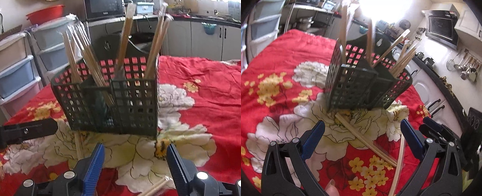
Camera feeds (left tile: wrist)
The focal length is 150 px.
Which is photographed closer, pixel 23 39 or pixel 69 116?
pixel 69 116

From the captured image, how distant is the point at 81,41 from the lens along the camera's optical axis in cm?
23.7

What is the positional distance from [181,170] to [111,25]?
1.82 meters

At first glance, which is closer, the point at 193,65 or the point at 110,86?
the point at 110,86

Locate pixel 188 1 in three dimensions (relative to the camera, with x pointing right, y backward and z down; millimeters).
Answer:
(978, -1695, -1522)

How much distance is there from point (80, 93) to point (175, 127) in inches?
6.58

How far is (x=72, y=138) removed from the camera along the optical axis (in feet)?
0.85

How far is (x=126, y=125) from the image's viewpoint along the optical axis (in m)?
0.24

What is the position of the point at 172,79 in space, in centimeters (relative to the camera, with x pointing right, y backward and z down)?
(14.6, -38.8, -5.4)

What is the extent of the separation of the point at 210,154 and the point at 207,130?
49mm

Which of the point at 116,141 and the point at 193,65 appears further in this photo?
the point at 193,65

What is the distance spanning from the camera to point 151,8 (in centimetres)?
161.7

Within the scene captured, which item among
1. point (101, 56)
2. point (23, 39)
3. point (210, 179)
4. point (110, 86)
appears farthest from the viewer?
point (23, 39)

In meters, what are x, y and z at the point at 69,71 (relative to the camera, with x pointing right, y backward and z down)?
(-0.102, -0.275, -0.053)

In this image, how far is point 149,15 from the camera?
5.109 ft

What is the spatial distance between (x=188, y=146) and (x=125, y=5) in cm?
148.9

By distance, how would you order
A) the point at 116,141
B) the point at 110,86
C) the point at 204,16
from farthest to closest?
1. the point at 204,16
2. the point at 116,141
3. the point at 110,86

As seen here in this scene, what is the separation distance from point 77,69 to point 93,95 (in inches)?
3.42

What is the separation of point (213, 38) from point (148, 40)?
2.704 ft

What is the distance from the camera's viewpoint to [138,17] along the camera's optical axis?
1.40m

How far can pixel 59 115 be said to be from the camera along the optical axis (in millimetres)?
341

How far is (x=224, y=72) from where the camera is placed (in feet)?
1.22

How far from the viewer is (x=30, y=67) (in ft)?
2.66
